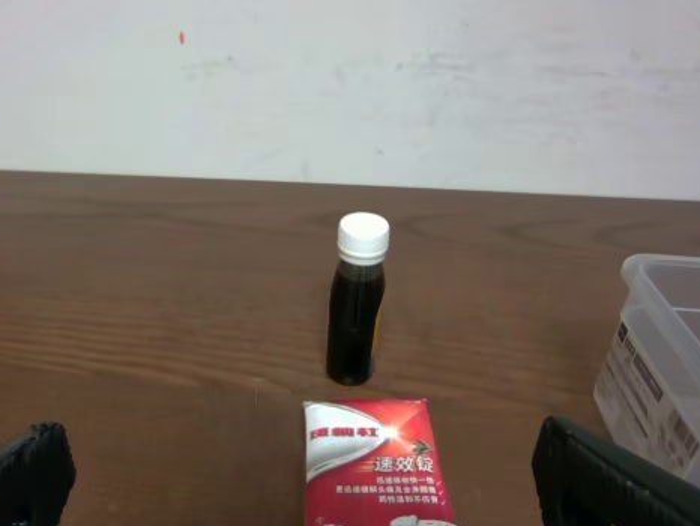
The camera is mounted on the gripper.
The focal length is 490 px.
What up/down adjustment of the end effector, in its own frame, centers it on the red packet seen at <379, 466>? Move 4.6 inches down.
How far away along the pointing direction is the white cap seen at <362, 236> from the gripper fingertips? 7.3 inches ahead.
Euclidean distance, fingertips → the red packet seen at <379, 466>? Approximately 6.3 inches.
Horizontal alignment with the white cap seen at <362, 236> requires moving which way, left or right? Right, no doubt.
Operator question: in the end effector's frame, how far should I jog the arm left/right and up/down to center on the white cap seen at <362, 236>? You'd move 1.6 inches right and 1.3 inches down.
